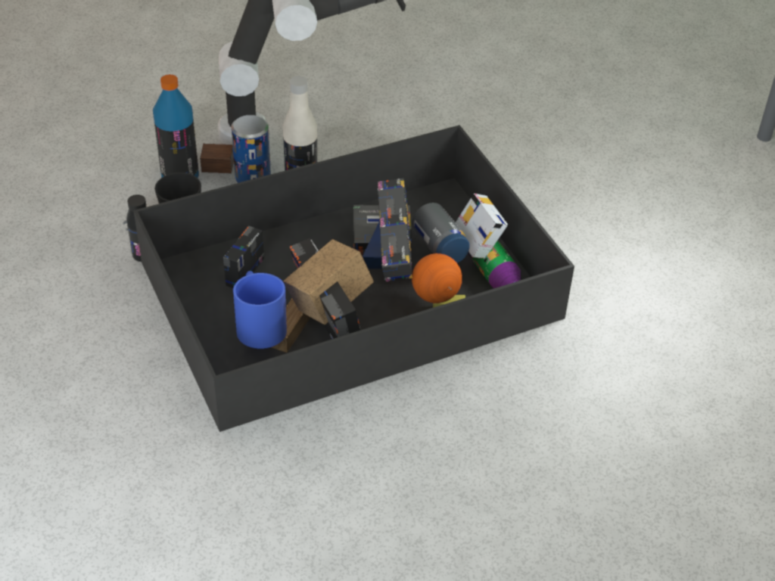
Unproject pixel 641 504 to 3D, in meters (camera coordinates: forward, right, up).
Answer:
(1.778, 0.365, -0.308)

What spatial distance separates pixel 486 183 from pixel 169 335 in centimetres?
61.0

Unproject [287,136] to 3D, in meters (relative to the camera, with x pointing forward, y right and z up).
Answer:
(2.160, -0.175, 0.269)

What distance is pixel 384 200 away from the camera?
6.718 feet

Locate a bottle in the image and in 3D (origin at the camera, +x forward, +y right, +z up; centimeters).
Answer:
[175,130], at (216.6, -37.2, 28.0)

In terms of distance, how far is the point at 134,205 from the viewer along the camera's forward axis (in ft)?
6.66

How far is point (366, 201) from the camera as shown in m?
2.23

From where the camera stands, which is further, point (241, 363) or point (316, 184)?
point (316, 184)

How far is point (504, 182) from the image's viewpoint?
6.887ft

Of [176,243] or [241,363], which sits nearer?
[241,363]

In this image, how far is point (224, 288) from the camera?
206.5 cm

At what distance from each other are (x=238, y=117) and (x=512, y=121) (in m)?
0.54

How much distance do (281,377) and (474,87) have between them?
925 millimetres

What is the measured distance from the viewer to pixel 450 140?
2.22 metres

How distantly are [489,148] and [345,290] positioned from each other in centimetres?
56.4

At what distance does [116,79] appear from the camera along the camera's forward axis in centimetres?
248.9

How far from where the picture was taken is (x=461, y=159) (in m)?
2.23
